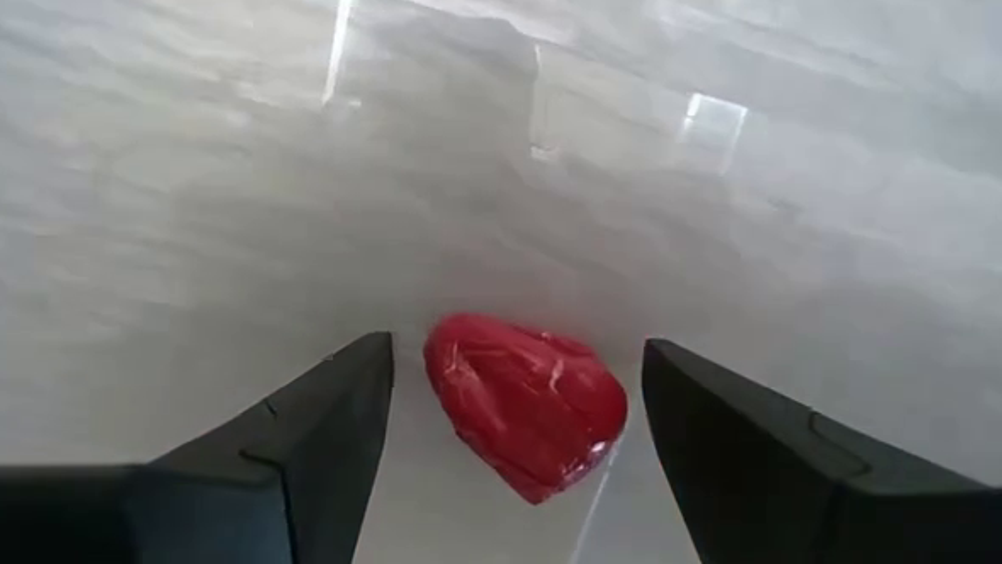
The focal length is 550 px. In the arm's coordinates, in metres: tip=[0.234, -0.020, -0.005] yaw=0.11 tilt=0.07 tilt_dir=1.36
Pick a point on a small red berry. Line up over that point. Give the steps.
Small red berry: at (523, 403)
Going straight down, the gripper lands at: (526, 353)
Offset right in the image ≈ -0.002 m
Offset up in the image ≈ -0.003 m
Image right, in the arm's axes = (cos(yaw), sin(yaw)) = (cos(0.11), sin(0.11)) = (0.994, 0.110)
Image up, in the arm's axes = (-sin(yaw), cos(yaw)) = (-0.110, 0.994)
Move = offset right × image right + offset up × image up = -0.002 × (0.994, 0.110) + (-0.003) × (-0.110, 0.994) = (-0.002, -0.003) m
Target = tip + move = (0.234, -0.020) + (-0.002, -0.003) = (0.232, -0.023) m
Length of the move = √((-0.002)² + (-0.003)²) = 0.004 m
Lined up already (within 0.02 m)? 0.004 < 0.02, so yes
